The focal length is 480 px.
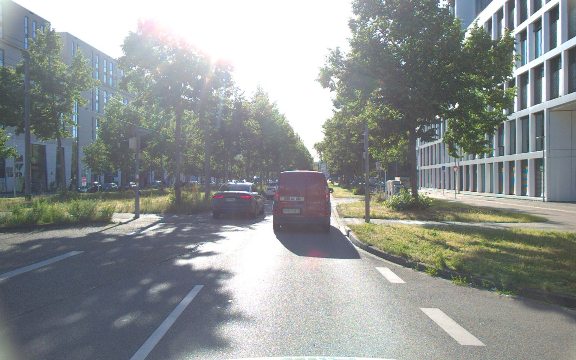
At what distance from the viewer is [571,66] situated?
32.6 metres

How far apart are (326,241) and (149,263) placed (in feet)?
16.9

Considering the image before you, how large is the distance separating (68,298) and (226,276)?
2364mm

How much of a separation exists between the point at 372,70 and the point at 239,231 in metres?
8.99

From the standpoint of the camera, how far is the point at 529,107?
127 feet

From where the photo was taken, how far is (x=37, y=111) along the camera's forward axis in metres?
32.8

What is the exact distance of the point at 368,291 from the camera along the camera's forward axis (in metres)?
6.89

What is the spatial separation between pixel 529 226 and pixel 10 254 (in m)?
16.3

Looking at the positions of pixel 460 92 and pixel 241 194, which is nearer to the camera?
pixel 241 194

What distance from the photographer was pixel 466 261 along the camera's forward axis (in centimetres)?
873

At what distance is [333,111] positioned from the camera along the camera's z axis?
53.1 meters

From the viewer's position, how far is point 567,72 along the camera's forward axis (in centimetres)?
3309

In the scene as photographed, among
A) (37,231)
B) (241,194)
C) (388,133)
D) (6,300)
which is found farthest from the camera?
(388,133)

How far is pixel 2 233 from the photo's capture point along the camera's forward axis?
517 inches

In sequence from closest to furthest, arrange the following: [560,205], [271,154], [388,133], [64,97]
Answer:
[388,133] → [560,205] → [64,97] → [271,154]

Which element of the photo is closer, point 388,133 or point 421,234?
point 421,234

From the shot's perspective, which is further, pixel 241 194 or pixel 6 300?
pixel 241 194

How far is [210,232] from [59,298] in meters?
7.80

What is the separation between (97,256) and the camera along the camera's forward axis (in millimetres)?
9455

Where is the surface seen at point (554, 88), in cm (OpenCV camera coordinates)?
(1894, -615, 3506)

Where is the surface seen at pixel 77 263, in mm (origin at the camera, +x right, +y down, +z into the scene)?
(-3913, 1491, 8800)

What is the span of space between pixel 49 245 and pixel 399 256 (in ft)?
25.4

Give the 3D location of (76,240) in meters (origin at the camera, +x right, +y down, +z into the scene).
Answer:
(-5.26, 1.47, 11.76)
